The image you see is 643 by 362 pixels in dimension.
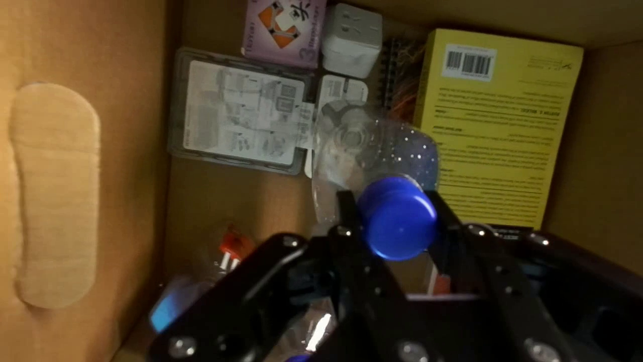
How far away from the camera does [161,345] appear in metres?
0.079

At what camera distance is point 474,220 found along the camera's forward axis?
1.196ft

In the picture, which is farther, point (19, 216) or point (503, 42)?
point (503, 42)

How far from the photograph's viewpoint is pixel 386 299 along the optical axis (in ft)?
0.286

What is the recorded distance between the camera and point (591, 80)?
33.6 cm

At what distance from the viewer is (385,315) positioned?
0.263 feet

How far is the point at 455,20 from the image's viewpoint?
0.314m

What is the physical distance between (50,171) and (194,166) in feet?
0.665

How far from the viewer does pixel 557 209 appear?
36.0cm

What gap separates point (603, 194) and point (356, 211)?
0.278 meters

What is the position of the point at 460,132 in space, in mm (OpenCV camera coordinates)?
(127, -46, 342)

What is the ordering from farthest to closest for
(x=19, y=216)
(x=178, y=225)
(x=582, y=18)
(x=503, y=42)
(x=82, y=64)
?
(x=178, y=225) > (x=503, y=42) > (x=582, y=18) > (x=82, y=64) > (x=19, y=216)

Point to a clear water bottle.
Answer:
(374, 154)

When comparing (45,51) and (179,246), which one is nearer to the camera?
(45,51)

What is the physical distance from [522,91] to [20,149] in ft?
1.197

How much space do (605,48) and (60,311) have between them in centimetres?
45.0

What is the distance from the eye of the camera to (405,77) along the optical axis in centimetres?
35.4

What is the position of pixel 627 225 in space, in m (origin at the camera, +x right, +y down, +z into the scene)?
(0.237, 0.035, 0.288)
